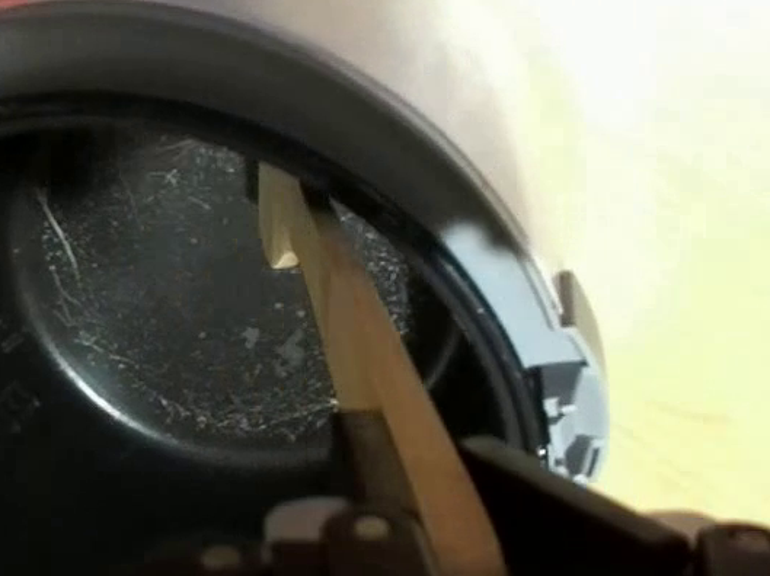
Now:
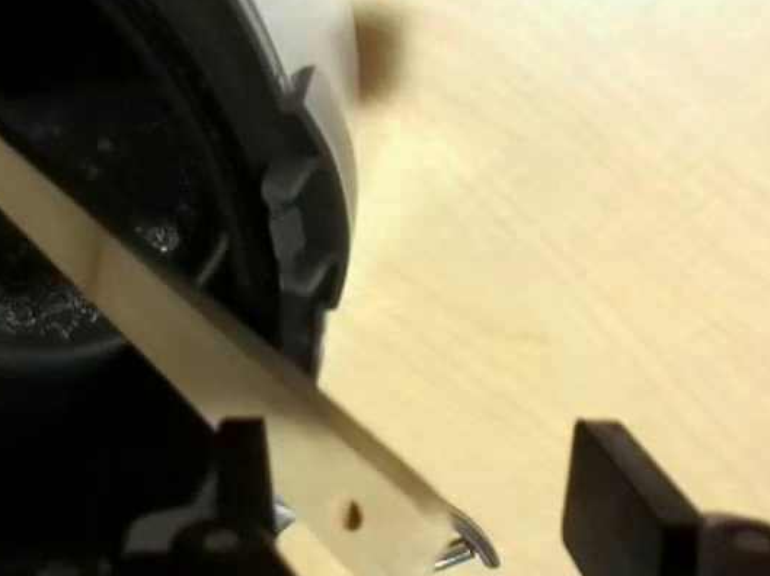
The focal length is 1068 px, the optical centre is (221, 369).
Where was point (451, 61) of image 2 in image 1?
[642, 179]
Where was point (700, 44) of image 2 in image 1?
out of view
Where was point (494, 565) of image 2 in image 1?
out of view
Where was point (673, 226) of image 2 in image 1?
out of view
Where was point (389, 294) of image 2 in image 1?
hidden
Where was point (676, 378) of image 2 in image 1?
out of view
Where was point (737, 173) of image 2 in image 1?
out of view
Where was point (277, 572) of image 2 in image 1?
on the gripper
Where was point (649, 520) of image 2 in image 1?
on the gripper
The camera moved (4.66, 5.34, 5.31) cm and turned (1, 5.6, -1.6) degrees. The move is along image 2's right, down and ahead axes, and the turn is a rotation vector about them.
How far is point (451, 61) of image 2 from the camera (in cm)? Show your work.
Same point in image 1: (642, 179)
Lens distortion: small
Corrected for the turn = (642, 179) rotated by (-1, -5.6, 1.6) degrees = (529, 214)
Shift in y = 214 - 61 = 153 px
Pixels from centre = 214 - 369 = -155 px
Depth = (focal length * move down - pixels from centre * move ahead) / shift = (1068 * 5.34 - (-155) * 5.31) / 153 = (5703.12 - (-823.05)) / 153 = 6526.17 / 153 = 42.7 cm
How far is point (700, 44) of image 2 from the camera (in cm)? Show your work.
Same point in image 1: out of view, so can't triangulate
Depth ≈ 40.7 cm
